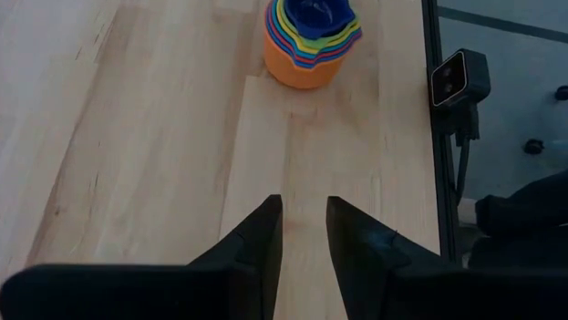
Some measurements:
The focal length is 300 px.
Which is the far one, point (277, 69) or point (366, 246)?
That would be point (277, 69).
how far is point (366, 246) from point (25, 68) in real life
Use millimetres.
The distance is about 337 millimeters.
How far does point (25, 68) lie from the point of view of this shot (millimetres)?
266 millimeters or so.
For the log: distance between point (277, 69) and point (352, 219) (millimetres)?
About 218 millimeters apart.
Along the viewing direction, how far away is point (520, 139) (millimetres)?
Looks like 1302 millimeters.
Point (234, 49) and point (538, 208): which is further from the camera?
Point (538, 208) is farther.
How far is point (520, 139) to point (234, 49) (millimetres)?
It's about 1485 millimeters.
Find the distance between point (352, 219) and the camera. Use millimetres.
86 millimeters or so.
